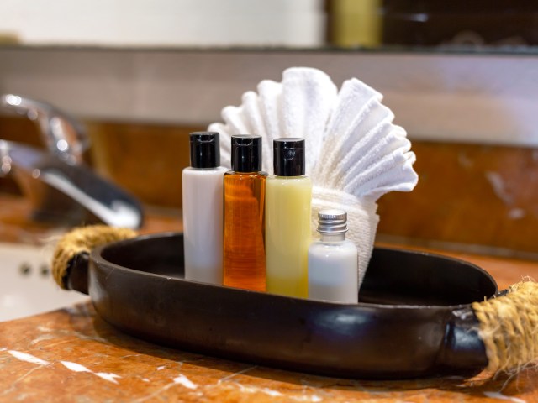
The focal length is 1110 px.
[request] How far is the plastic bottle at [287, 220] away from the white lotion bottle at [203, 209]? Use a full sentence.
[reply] From the plastic bottle at [287, 220] to the white lotion bottle at [203, 209] it is 7.6 centimetres.
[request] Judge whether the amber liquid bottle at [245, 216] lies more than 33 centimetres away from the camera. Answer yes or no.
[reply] Yes
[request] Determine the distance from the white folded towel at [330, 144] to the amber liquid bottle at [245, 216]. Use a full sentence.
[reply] From the white folded towel at [330, 144] to the amber liquid bottle at [245, 216] it is 9.0 centimetres.
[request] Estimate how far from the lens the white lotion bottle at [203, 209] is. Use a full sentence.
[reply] The camera's distance to the white lotion bottle at [203, 209] comes out to 84.8 centimetres.
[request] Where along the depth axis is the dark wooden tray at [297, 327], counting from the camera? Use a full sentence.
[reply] Relative to the camera, the dark wooden tray at [297, 327] sits at a depth of 75.1 centimetres.
